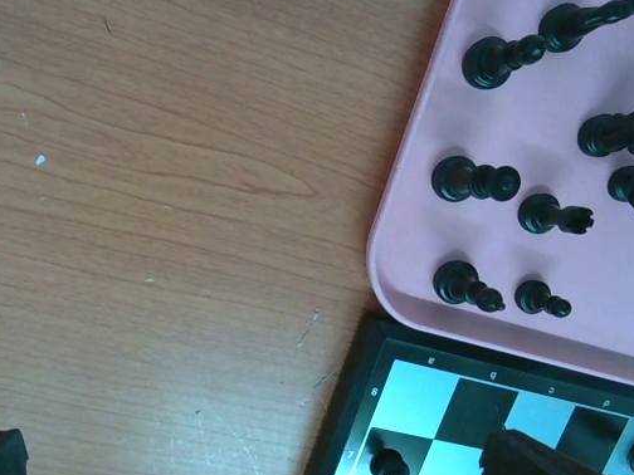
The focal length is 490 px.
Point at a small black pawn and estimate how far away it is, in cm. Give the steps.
Pixel: (491, 58)
Edge pixels: (503, 39), (505, 81)
Apparent size = sqrt((505 - 503)**2 + (81 - 39)**2) = 42 px
Physical size ~ 1.6 cm
Depth = focal length * physical size / apparent size = 490 * 1.6 / 42 = 18.7 cm
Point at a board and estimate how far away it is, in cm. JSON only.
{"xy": [422, 395], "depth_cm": 21.6}
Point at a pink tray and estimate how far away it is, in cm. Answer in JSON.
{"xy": [522, 125], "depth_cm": 20.5}
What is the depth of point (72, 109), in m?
0.184
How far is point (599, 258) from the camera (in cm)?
22.6
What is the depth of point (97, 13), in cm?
17.7
